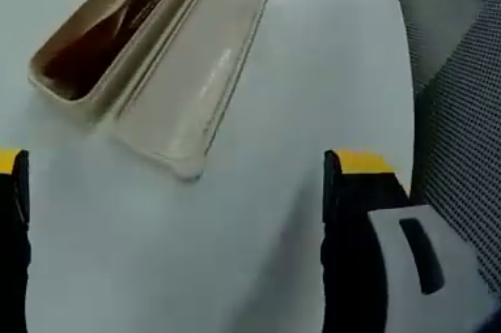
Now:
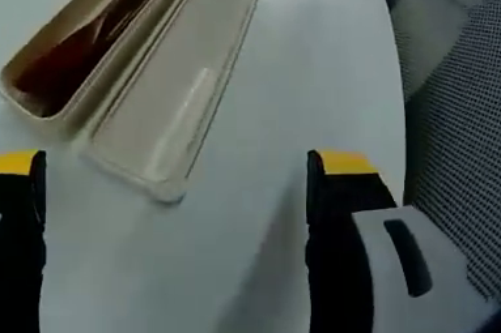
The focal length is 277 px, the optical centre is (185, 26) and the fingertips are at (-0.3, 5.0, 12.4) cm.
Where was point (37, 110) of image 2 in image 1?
[65, 94]
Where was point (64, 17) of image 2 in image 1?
[88, 8]
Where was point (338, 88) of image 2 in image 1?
[349, 76]
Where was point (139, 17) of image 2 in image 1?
[159, 7]
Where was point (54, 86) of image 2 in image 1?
[79, 73]
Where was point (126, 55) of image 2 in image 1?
[147, 42]
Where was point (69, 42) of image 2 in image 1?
[94, 32]
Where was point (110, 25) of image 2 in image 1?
[132, 15]
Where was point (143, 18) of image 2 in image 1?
[163, 8]
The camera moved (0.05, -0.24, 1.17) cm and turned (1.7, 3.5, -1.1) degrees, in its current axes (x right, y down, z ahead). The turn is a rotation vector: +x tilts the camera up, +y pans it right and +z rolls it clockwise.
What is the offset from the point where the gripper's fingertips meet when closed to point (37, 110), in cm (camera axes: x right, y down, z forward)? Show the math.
Match in image 1: (65, 94)
Lens distortion: too large to triangulate
Depth ≈ 13.3 cm
Right of the camera ≈ -8.2 cm
Down from the camera ≈ 4.7 cm
From the fingertips = (right, down, depth) − fingertips = (-8.2, 4.7, 13.3) − (-0.3, 5.0, 12.4) = (-7.9, -0.3, 0.9) cm
Would the fingertips close on that exact spot? no
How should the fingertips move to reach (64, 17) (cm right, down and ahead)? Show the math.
Match in image 1: (88, 8)
Lens distortion: small
Without the rotation = (88, 8) rotated by (-1.7, -3.5, 1.1) degrees = (69, 14)
Parallax in x = 69 − 64 = 5 px, too small to triangulate
Depth ≈ 17.7 cm
Right of the camera ≈ -8.3 cm
Down from the camera ≈ -0.6 cm
From the fingertips = (right, down, depth) − fingertips = (-8.3, -0.6, 17.7) − (-0.3, 5.0, 12.4) = (-8.0, -5.6, 5.3) cm
Would the fingertips close on that exact spot? no
